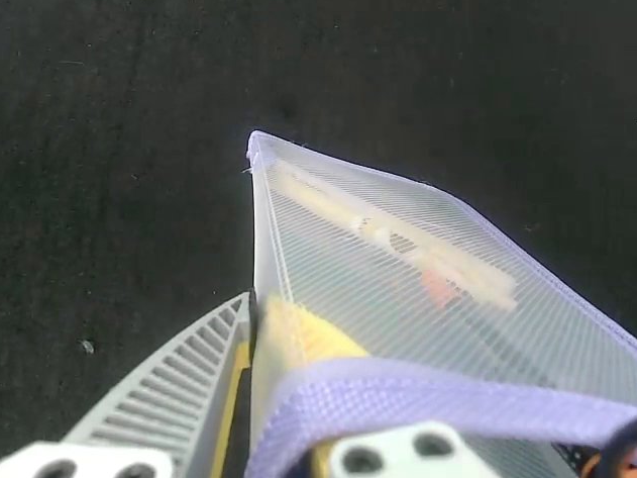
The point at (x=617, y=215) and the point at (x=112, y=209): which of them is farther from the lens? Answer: The point at (x=617, y=215).
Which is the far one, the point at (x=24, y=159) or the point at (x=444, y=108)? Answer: The point at (x=444, y=108).
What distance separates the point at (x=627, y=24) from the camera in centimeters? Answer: 29.9 cm.
